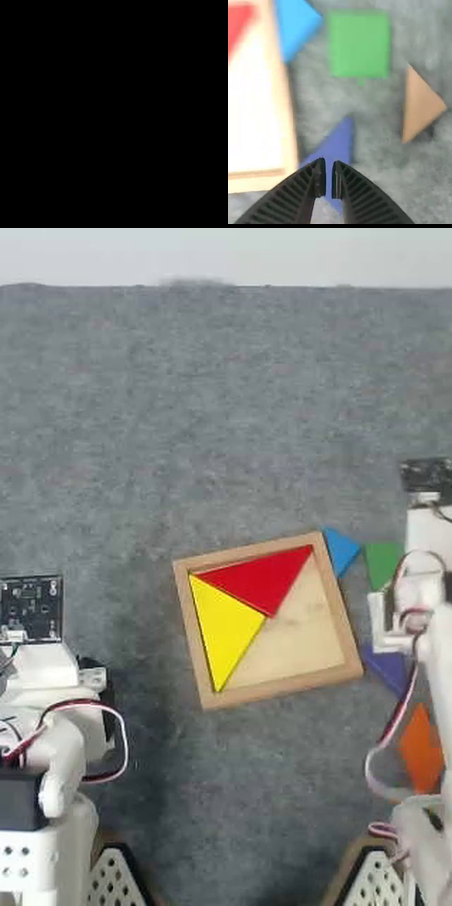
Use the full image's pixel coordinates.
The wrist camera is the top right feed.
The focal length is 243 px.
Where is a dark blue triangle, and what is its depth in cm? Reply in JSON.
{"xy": [335, 144], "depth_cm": 15.4}
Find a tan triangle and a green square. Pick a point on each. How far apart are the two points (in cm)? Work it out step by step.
Tan triangle: at (419, 104), depth ≈ 15.1 cm
Green square: at (360, 44), depth ≈ 14.5 cm
Offset across the image ≈ 5.2 cm
Depth offset = 15.1 − 14.5 = 0.6 cm
Total distance = √(offset across the image² + depth offset²) = √(5.2² + 0.6²) = 5.2 cm
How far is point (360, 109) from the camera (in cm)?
16.0
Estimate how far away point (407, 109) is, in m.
0.152
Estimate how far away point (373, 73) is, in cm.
14.7
